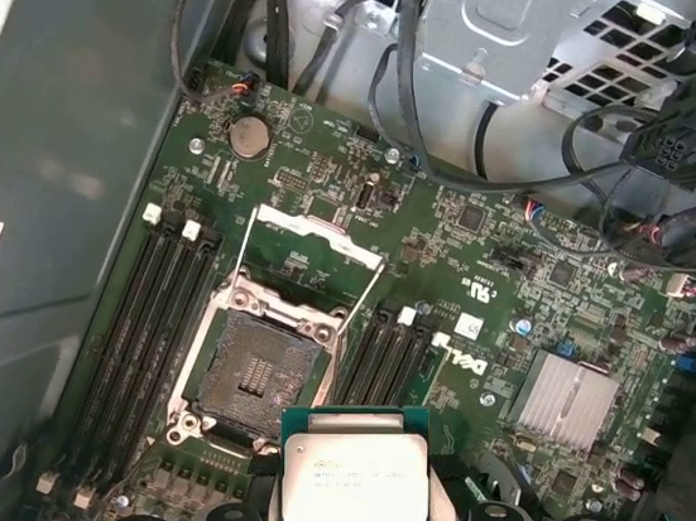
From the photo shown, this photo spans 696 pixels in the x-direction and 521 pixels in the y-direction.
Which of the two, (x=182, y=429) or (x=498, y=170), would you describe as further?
(x=498, y=170)

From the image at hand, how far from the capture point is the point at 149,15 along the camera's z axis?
195 millimetres

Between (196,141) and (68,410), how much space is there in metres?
0.160

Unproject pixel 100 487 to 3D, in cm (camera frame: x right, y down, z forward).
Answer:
(-13.1, 12.0, 25.2)

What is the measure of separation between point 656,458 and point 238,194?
271 mm

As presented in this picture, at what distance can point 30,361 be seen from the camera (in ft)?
0.696

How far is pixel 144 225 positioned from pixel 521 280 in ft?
0.659

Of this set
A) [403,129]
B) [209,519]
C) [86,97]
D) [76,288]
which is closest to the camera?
[209,519]

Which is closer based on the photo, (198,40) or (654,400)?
(198,40)

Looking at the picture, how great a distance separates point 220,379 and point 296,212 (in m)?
0.097

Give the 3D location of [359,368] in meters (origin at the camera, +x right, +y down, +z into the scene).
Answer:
(0.006, 0.058, 0.265)

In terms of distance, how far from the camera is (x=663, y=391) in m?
0.284

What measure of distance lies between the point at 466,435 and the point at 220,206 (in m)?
0.184

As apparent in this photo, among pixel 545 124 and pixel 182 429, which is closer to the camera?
pixel 182 429

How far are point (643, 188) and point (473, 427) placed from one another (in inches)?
6.34

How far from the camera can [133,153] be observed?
0.233 metres

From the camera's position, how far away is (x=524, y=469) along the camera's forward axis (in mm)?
265

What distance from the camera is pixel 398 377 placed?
0.881ft

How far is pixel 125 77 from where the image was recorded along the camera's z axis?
0.196 metres

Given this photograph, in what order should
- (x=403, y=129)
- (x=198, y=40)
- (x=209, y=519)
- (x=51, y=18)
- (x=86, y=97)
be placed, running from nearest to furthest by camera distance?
(x=209, y=519)
(x=51, y=18)
(x=86, y=97)
(x=198, y=40)
(x=403, y=129)

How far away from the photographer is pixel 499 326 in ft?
0.905

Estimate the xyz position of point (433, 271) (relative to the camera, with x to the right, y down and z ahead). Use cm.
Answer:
(4.6, 0.6, 27.2)

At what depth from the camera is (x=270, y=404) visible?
26.3 cm
